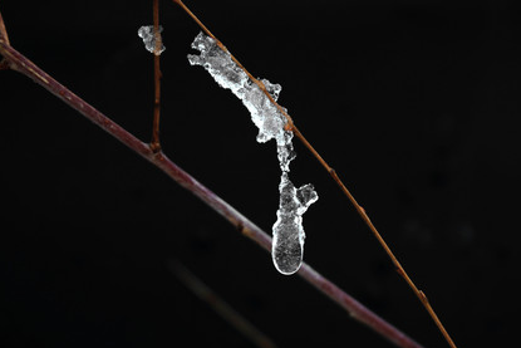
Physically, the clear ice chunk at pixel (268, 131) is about 62 millimeters in length.
